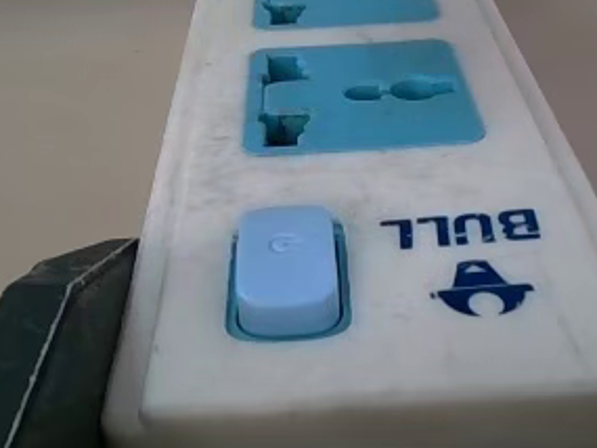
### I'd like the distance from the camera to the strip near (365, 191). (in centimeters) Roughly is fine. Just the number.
10

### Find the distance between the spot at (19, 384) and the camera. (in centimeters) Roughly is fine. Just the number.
6

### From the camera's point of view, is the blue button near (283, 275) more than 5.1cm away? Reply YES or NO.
YES.

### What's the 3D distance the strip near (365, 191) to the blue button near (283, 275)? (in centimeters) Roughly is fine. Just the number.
2

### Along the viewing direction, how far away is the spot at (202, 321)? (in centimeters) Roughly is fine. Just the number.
8

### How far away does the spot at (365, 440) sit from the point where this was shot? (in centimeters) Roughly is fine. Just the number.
7

